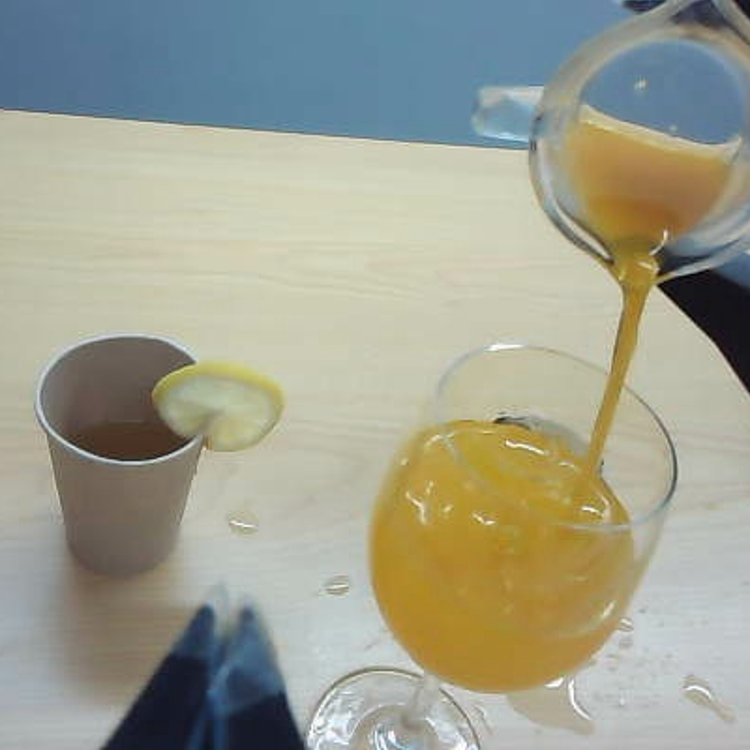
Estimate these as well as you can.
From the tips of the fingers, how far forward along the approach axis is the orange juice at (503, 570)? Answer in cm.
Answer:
10.8 cm.
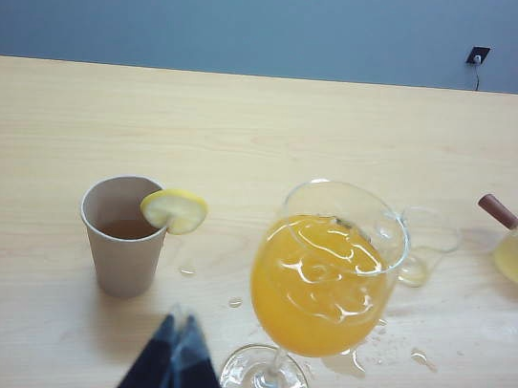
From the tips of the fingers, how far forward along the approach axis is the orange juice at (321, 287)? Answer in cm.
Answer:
11.1 cm.
